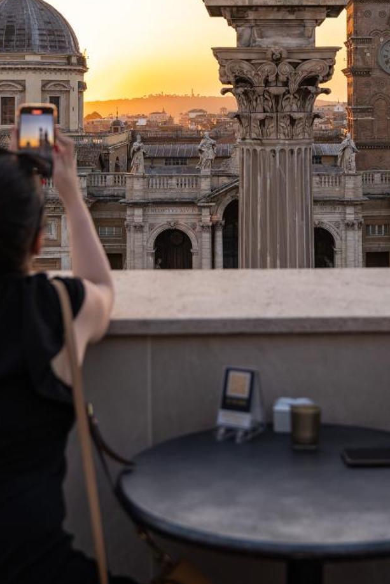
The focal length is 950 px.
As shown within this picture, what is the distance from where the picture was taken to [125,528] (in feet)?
7.86

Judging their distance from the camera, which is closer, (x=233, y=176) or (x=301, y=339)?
(x=301, y=339)

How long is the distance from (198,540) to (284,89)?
180 inches

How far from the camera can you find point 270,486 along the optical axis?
1840mm

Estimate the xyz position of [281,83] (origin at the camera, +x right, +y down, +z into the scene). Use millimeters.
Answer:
(539, -1309, 5841)

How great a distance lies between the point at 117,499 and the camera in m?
2.02

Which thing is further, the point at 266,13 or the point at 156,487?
the point at 266,13

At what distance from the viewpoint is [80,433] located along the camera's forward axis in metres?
1.82

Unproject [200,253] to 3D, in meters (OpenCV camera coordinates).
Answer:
(0.20, -1.49, 36.32)

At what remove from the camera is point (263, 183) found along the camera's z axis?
20.2 ft

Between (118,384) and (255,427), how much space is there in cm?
39

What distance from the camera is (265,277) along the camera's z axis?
2.94m

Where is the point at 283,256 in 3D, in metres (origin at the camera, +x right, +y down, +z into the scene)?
(0.57, -0.23, 6.10)

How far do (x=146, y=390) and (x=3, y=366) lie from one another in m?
0.70

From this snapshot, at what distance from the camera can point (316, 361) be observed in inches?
91.1

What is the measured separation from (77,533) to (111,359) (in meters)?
0.43

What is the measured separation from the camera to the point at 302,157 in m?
6.15

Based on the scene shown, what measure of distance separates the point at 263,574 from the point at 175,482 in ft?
2.01

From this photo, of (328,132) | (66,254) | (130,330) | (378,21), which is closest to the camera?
(130,330)

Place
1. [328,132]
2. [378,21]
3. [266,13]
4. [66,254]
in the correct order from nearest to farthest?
[266,13], [66,254], [378,21], [328,132]

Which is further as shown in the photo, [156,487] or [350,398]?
[350,398]

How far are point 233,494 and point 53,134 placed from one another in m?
0.92

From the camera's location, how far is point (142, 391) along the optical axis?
2.35 metres
